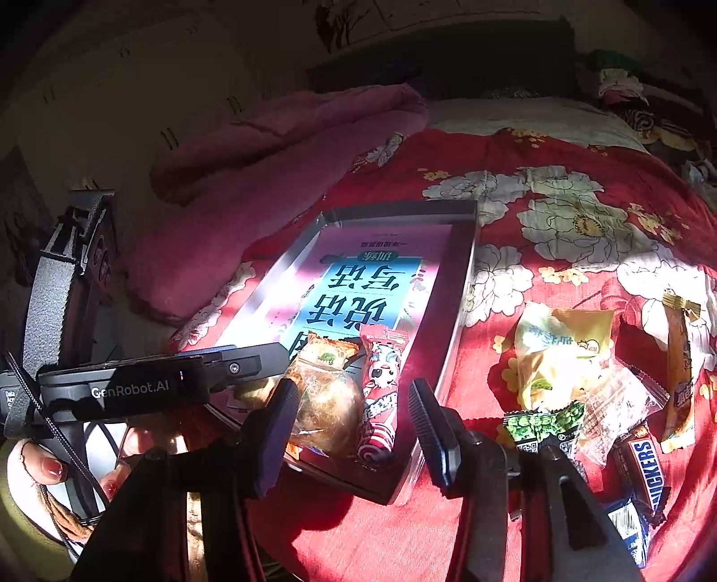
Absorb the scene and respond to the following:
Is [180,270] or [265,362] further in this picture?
[180,270]

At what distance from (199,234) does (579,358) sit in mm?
505

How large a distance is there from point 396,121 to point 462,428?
0.86m

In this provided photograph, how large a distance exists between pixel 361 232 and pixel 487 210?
166mm

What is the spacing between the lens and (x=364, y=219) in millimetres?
356

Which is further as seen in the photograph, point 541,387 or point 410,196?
point 410,196

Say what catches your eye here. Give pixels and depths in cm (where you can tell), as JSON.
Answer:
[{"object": "blue packet", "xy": [628, 524]}, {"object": "yellow bag", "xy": [560, 354], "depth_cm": 13.1}, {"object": "green pea packet", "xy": [542, 425], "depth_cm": 11.3}, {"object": "clear packet", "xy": [327, 403]}]

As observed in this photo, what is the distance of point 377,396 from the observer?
6.51 inches

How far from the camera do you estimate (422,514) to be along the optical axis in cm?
12.8

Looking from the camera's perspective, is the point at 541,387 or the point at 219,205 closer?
the point at 541,387

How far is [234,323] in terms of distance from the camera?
27.9cm

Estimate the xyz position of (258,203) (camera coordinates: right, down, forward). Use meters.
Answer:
(-0.171, -0.196, 0.440)

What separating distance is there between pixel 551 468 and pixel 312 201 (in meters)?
0.52

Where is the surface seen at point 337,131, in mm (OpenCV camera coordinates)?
(-50, -511, 649)

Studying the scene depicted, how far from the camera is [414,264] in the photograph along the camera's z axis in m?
0.27

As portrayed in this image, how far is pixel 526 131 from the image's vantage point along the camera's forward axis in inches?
16.24

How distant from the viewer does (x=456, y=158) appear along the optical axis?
1.449 ft

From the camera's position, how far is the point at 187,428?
24.9cm
